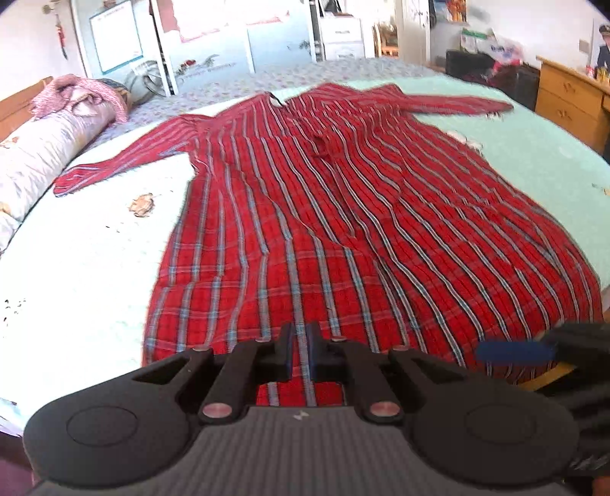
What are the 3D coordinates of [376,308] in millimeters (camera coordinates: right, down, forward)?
(58, 39, 214)

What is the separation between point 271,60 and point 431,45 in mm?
1502

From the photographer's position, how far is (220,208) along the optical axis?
1.143 ft

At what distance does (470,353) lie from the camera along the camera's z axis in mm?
181

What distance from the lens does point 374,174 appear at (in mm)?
357

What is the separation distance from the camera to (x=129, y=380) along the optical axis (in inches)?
2.53

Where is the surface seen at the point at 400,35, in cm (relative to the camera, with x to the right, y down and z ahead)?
(108.4, -245.1, 227.0)

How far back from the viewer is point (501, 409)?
49 mm

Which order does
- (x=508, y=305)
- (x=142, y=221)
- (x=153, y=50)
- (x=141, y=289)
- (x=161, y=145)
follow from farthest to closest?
(x=153, y=50) → (x=161, y=145) → (x=142, y=221) → (x=141, y=289) → (x=508, y=305)

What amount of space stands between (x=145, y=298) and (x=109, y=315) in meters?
0.051

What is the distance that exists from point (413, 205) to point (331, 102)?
455 millimetres

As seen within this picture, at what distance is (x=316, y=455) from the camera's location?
4.6cm

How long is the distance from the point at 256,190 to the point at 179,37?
2293mm

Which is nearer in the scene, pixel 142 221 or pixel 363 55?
pixel 142 221

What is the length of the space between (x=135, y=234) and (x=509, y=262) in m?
0.464

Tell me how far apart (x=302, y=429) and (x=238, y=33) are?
8.285 ft

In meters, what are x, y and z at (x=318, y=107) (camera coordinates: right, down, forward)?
(0.041, -0.354, 0.601)

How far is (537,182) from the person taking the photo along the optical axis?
33.4 cm

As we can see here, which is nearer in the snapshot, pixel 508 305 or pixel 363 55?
pixel 508 305

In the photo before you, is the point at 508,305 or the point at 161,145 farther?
the point at 161,145

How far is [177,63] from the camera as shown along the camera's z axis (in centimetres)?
175.4

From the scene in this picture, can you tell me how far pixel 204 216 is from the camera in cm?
34.5

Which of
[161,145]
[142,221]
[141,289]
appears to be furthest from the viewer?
[161,145]
